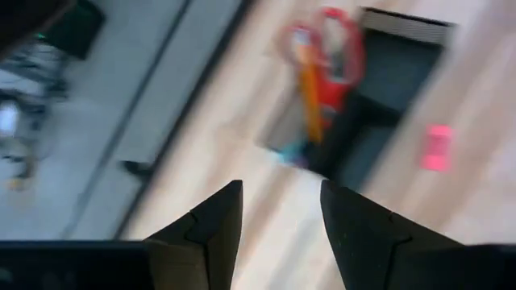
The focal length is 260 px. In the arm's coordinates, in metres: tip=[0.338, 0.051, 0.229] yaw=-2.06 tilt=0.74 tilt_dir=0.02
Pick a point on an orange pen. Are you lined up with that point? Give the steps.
Orange pen: pixel (310, 92)
Spot straight below the gripper: (349, 212)
Error right in the picture ~ -0.014 m
Error up in the picture ~ 0.116 m
Picture right, in the arm's axes = (cos(yaw), sin(yaw)) = (cos(-2.06), sin(-2.06)) = (-0.470, -0.883)
Picture up, in the arm's axes = (-sin(yaw), cos(yaw)) = (0.883, -0.470)
Move = error right * picture right + error up * picture up = -0.014 * (-0.470, -0.883) + 0.116 * (0.883, -0.470) = (0.109, -0.042) m
New position = tip + move = (0.338, 0.051) + (0.109, -0.042) = (0.447, 0.009) m
Distance to move = sqrt(0.109**2 + (-0.042)**2) = 0.117 m
Lined up (within 0.02 m)? 0.117 >= 0.02, so no
